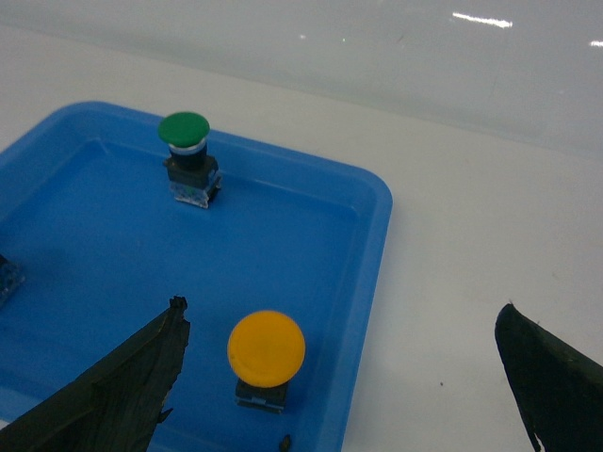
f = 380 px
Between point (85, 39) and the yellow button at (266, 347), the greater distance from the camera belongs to point (85, 39).
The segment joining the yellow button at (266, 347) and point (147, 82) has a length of 400 millimeters.
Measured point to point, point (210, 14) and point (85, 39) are 198 millimeters apart.
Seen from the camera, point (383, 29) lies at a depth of 426 millimeters.
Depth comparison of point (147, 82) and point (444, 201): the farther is point (147, 82).
